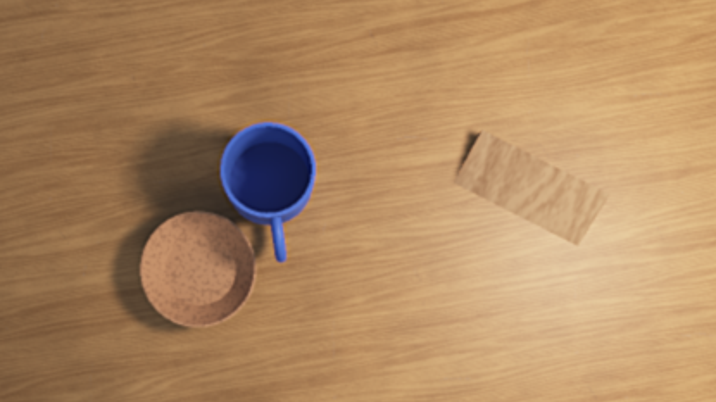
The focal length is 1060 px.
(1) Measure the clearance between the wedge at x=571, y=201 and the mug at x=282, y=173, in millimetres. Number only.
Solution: 127
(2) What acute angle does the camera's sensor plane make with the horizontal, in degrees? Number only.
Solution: 7
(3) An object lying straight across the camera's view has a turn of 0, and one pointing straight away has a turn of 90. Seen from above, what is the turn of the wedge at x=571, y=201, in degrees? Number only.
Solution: 27
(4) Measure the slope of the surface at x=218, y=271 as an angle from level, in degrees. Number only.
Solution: 0
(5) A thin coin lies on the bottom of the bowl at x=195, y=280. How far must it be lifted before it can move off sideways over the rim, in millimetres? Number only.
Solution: 22
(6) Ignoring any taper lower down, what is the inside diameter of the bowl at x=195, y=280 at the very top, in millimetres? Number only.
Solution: 98
